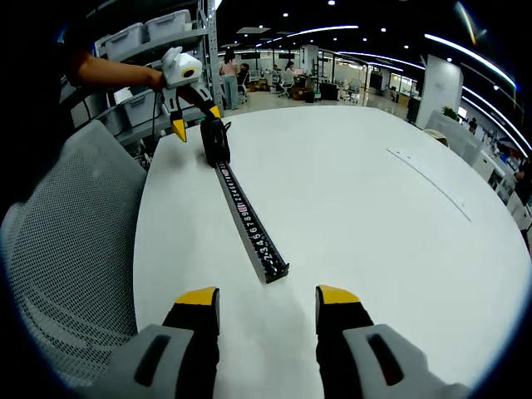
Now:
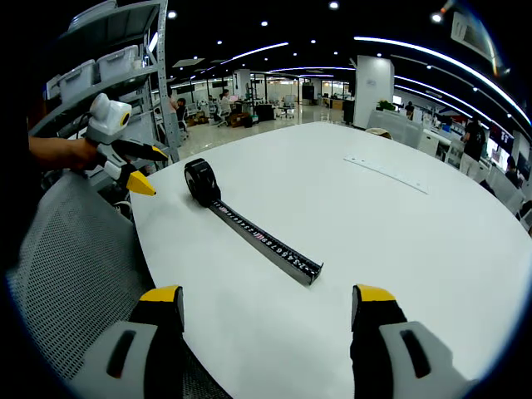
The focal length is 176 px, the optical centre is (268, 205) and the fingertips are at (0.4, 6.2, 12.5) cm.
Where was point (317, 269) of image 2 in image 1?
[281, 268]
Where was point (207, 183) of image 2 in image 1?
[214, 142]
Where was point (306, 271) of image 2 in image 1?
[268, 265]
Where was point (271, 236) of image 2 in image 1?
[253, 211]
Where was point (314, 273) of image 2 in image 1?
[277, 272]
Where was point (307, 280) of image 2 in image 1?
[265, 278]
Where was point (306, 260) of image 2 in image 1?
[275, 252]
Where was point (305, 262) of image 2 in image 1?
[273, 254]
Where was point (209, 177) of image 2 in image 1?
[216, 136]
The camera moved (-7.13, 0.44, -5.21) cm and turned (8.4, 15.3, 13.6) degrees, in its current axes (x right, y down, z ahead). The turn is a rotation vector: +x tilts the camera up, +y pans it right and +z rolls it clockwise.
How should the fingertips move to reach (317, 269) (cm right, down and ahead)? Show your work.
In image 1: (281, 268)
Lens distortion: small
Corrected for the turn = (281, 268) rotated by (-8.4, -15.3, -13.6) degrees = (252, 300)
Disparity in x = 252 - 317 = -65 px
Pixels from centre = 252 - 268 = -16 px
Depth = (focal length * move right - pixels from centre * move ahead) / disparity = (176 * (-7.13) - (-16) * (-5.21)) / (-65) = (-1254.88 - 83.36) / (-65) = -1338.24 / (-65) = 20.6 cm
Right of the camera: about 6.0 cm
Down from the camera: about 8.0 cm
Offset = (right, down, depth) - fingertips = (6.0, 8.0, 20.6) - (0.4, 6.2, 12.5) = (5.6, 1.8, 8.1) cm
Is that point where the fingertips would close? no
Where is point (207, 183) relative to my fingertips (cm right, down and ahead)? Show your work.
In image 1: (214, 142)
Lens distortion: small
Corrected for the turn = (214, 142) rotated by (-8.4, -15.3, -13.6) degrees = (148, 185)
Disparity in x = 148 - 207 = -59 px
Pixels from centre = 148 - 268 = -120 px
Depth = (focal length * move right - pixels from centre * move ahead) / disparity = (176 * (-7.13) - (-120) * (-5.21)) / (-59) = (-1254.88 - 625.2) / (-59) = -1880.08 / (-59) = 31.9 cm
Right of the camera: about -11.7 cm
Down from the camera: about -4.3 cm
Offset = (right, down, depth) - fingertips = (-11.7, -4.3, 31.9) - (0.4, 6.2, 12.5) = (-12.1, -10.5, 19.4) cm
Is that point where the fingertips would close? no
